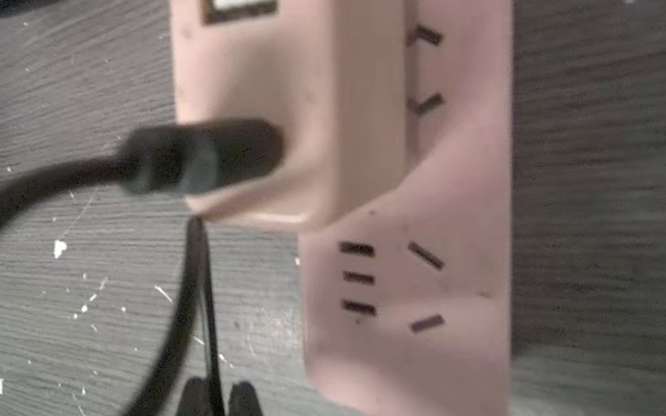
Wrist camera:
(1) Estimate how far from the lens the surface at 458,171 is.
A. 5.7 centimetres
B. 3.3 centimetres
C. 9.6 centimetres
D. 2.0 centimetres
Solution: C. 9.6 centimetres
(2) Would you say the surface at 427,175 or the surface at 237,314 is farther from the camera?
A. the surface at 237,314
B. the surface at 427,175
Solution: A. the surface at 237,314
(3) distance camera the surface at 530,80
A. 106.7 centimetres
B. 23.8 centimetres
C. 50.4 centimetres
D. 11.2 centimetres
Solution: D. 11.2 centimetres
